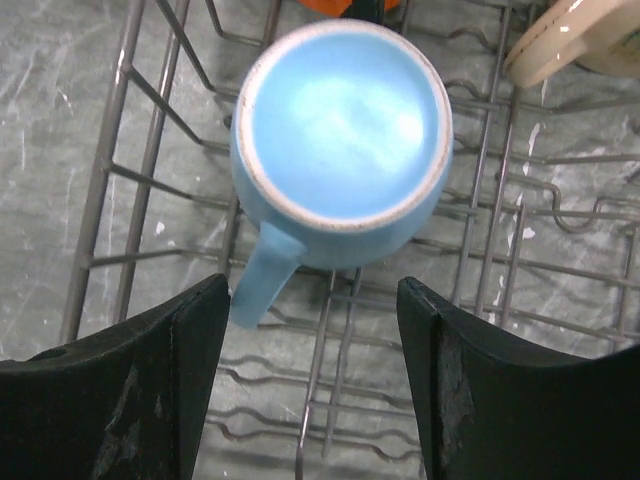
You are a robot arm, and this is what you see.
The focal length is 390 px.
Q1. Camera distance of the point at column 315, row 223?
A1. Its depth is about 4.0 inches.

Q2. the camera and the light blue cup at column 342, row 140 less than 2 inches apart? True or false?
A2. False

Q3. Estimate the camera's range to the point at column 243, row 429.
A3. Its depth is about 8.4 inches.

